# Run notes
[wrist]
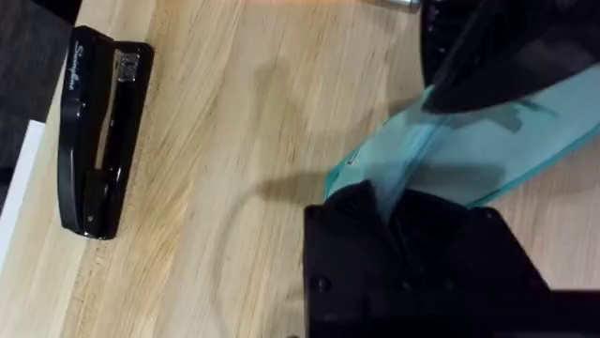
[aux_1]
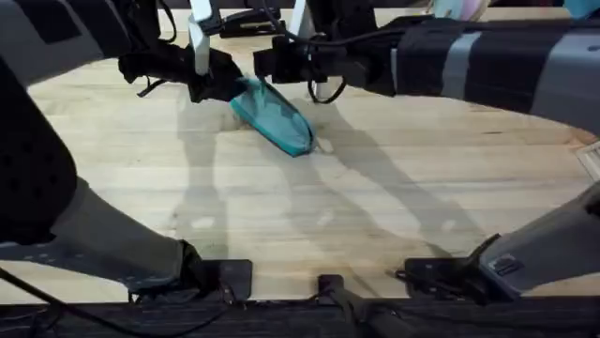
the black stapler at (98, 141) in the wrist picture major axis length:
0.166m
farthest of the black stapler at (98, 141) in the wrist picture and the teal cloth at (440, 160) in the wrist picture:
The black stapler
